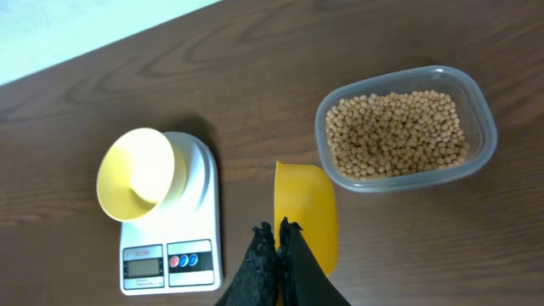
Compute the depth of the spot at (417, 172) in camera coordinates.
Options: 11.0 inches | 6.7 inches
11.0 inches
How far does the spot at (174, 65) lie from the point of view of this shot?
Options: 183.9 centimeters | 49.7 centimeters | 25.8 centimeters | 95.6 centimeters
49.7 centimeters
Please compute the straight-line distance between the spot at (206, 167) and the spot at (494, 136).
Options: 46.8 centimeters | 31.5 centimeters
31.5 centimeters
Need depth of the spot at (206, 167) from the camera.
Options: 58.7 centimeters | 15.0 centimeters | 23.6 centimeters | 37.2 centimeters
37.2 centimeters
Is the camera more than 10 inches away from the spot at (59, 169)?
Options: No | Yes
Yes
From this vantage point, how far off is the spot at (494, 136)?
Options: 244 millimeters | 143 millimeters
244 millimeters
